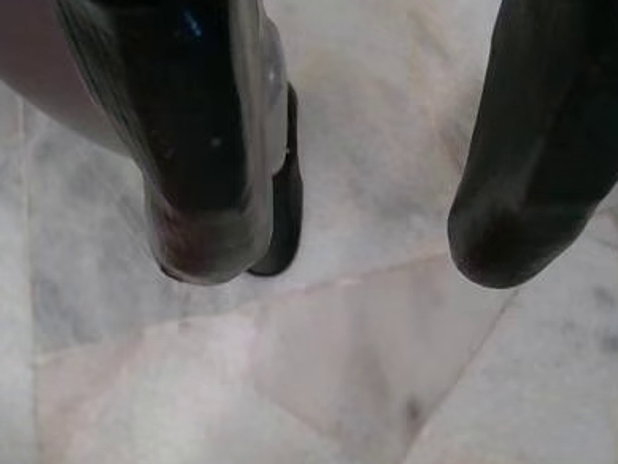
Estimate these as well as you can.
When the point at <221, 386> and the point at <591, 196> are compared by distance to the camera, the closer is the point at <591, 196>.
The distance from the point at <380, 394> to the point at <591, 196> is 55.3 cm.
The straight-line distance between the point at <0, 245> and the point at <485, 317> is 47.1 cm.
From where the picture was taken, the point at <332, 307> is about 60.3 cm away.
The estimated distance from the point at <332, 307> to the point at <221, 386> is 13.1 cm.
From where the picture was taken, the point at <231, 297> is about 59.7 cm away.
